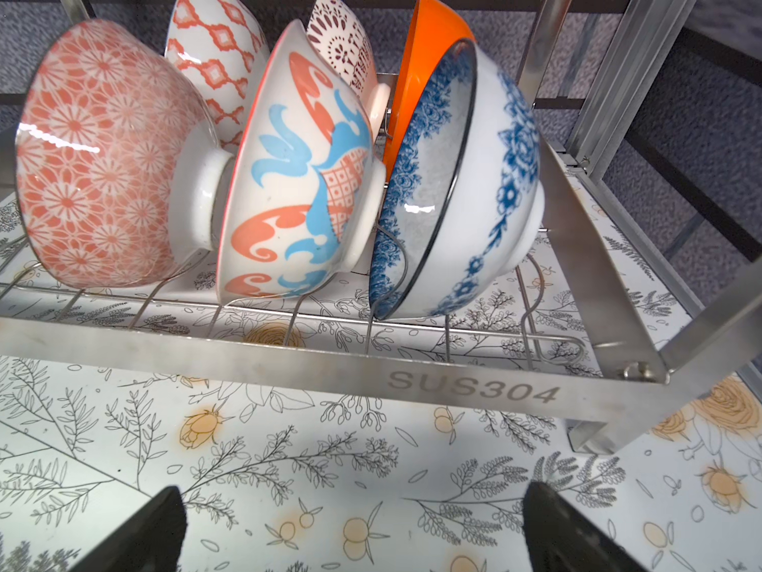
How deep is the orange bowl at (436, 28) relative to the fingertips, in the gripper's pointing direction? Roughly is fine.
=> 18 centimeters.
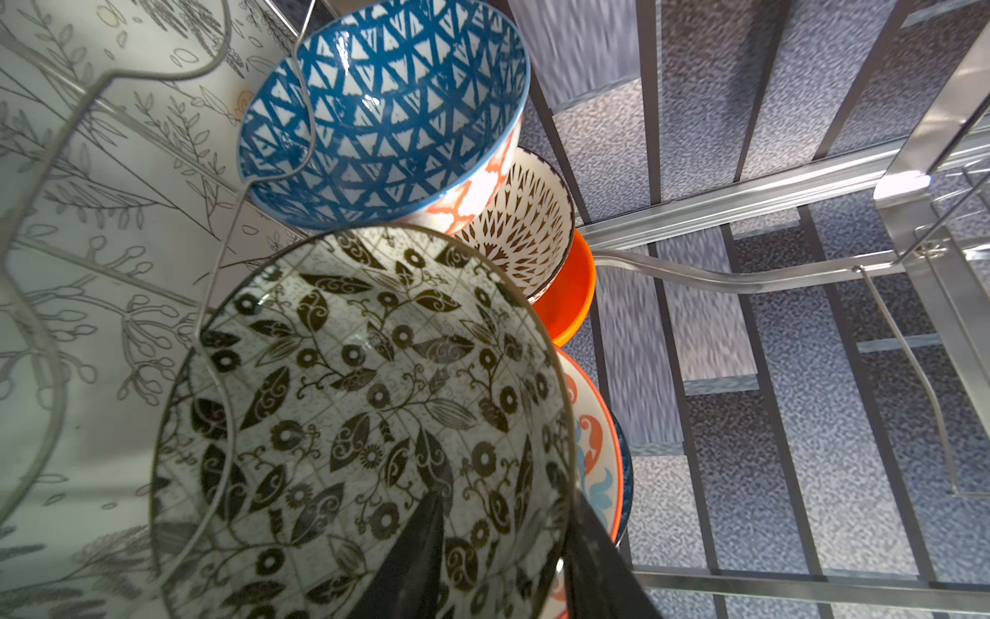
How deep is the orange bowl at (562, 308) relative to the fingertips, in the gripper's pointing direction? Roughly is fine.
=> 17 centimeters.
